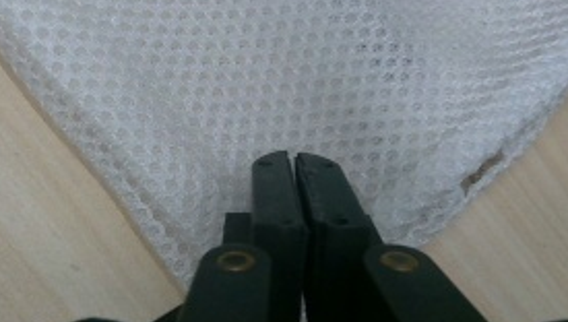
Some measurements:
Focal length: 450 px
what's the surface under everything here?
light wood-grain surface
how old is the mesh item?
Can't tell its age from a photo.
From the camera, how far is the point at [457, 19]? Use a full sentence.
Measured from the camera, the point at [457, 19] is 5.0 inches away.
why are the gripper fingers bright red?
They aren't red, the gripper fingers are black.
Quick one: depth of the point at [566, 85]? Use a full sentence.
The estimated depth of the point at [566, 85] from the camera is 5.0 inches.
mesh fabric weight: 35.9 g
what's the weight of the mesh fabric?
35.9 g
